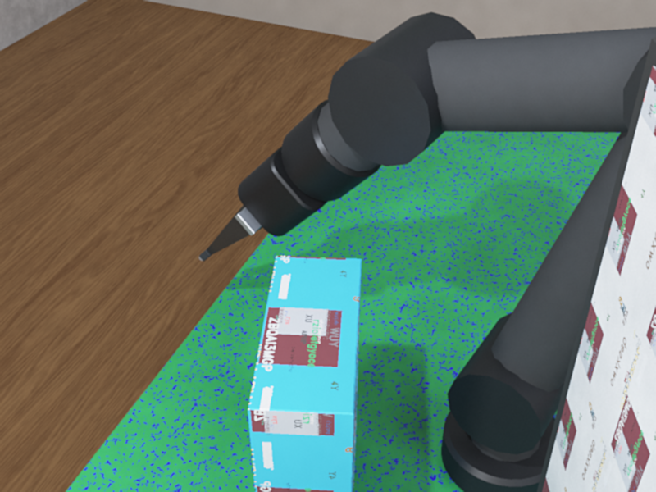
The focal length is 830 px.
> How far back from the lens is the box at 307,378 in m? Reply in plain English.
I'd say 0.510 meters.
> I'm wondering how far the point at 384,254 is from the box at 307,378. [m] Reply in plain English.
Close to 0.457 meters.
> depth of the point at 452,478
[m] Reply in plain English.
Its depth is about 0.705 meters.
